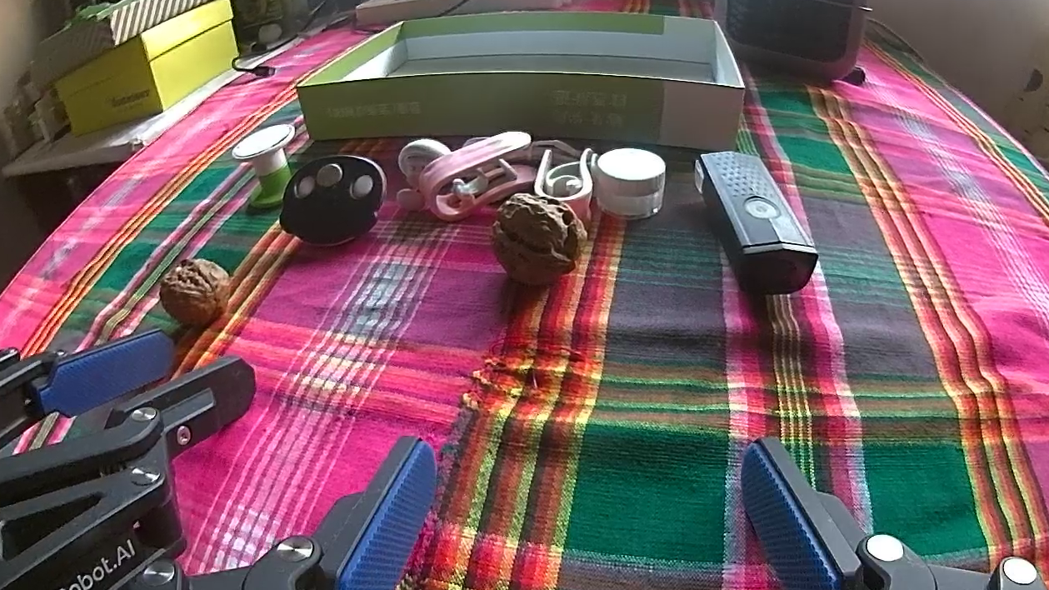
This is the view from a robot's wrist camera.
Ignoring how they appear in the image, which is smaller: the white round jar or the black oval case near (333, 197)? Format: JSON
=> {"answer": "white round jar"}
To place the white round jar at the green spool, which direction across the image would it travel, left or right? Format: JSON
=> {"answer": "left"}
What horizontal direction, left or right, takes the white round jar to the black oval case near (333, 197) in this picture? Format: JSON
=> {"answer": "left"}
